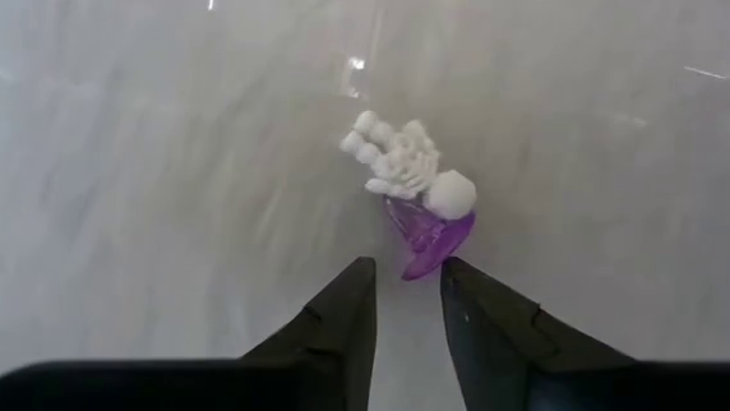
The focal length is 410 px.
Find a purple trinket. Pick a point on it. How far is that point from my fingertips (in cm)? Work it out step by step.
Where the fingertips would meet: at (410, 274), depth: about 11.0 cm
Purple trinket: at (429, 239), depth: about 10.4 cm
Forward = object depth - fingertip depth = 10.4 - 11.0 = -0.6 cm
Right of the fingertips: about 0.4 cm
Down from the fingertips: about -1.0 cm
Total distance = sqrt(forward^2 + right^2 + down^2) = sqrt((-0.6)^2 + 0.4^2 + (-1.0)^2) = 1.2 cm
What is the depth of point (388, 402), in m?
0.118
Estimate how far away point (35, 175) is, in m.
0.095
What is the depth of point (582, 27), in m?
0.112
